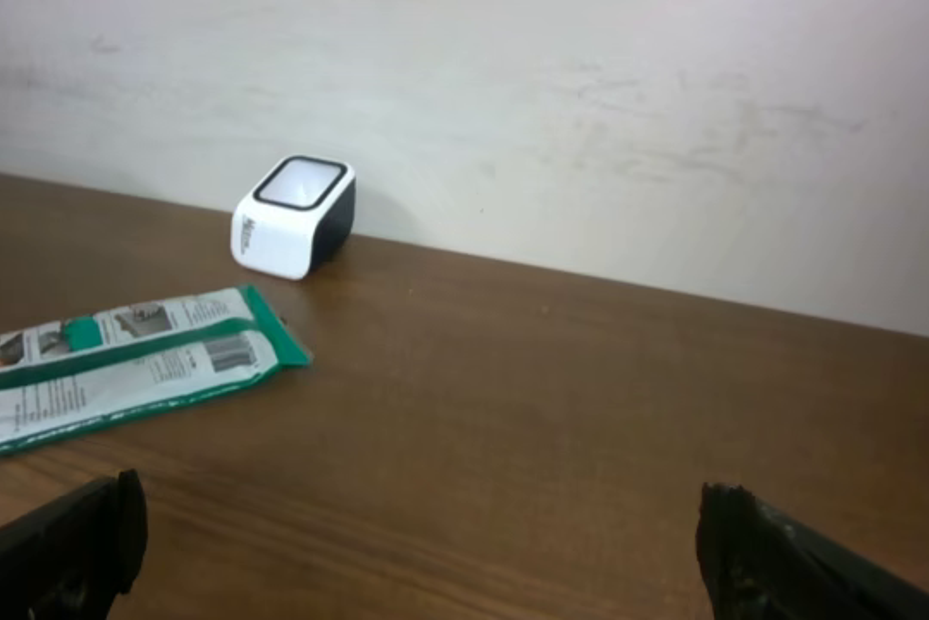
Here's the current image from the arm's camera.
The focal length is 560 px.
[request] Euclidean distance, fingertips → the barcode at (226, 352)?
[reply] 32.9 centimetres
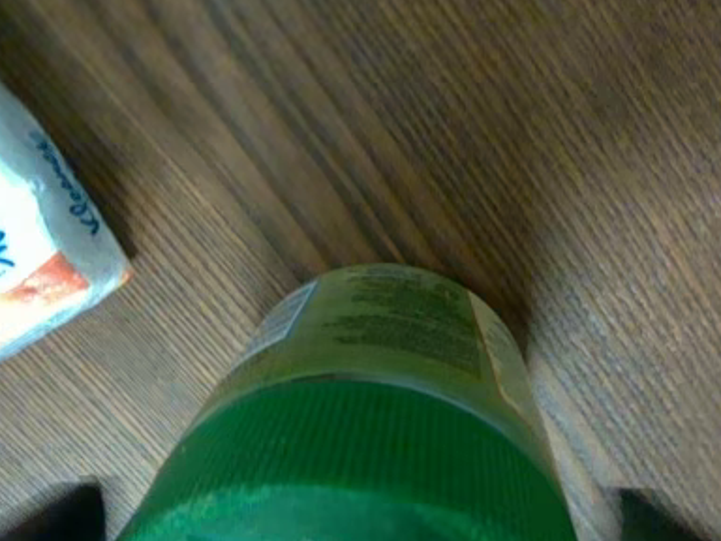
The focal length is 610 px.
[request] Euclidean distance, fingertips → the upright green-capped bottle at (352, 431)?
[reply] 2.8 centimetres
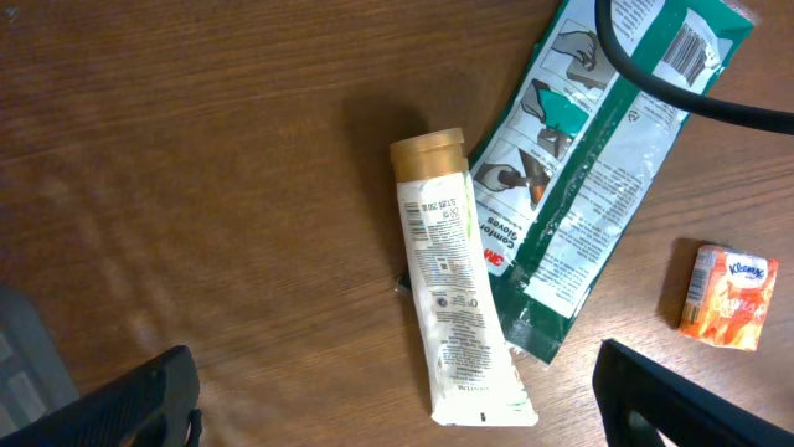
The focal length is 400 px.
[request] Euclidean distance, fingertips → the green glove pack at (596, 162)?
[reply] 26.2 centimetres
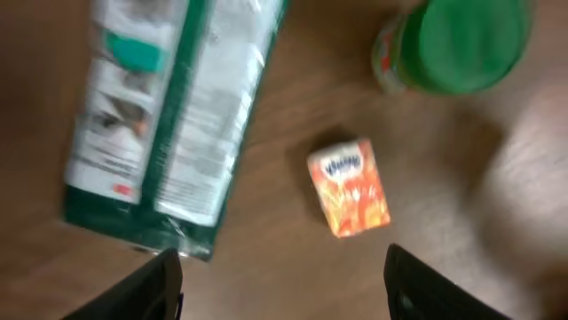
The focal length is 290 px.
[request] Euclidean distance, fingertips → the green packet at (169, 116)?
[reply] 18.3 centimetres
